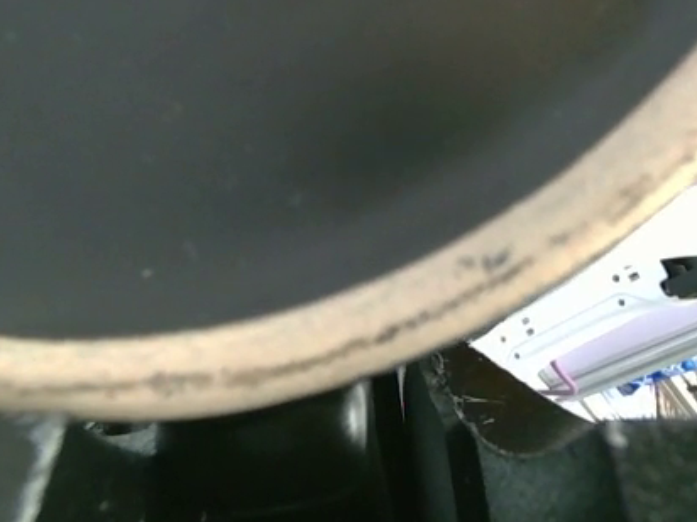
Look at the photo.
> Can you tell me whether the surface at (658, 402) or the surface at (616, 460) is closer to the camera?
surface at (616, 460)
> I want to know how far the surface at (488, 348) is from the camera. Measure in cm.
61
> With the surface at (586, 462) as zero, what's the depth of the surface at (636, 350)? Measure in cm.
88
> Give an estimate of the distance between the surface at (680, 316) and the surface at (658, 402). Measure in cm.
49
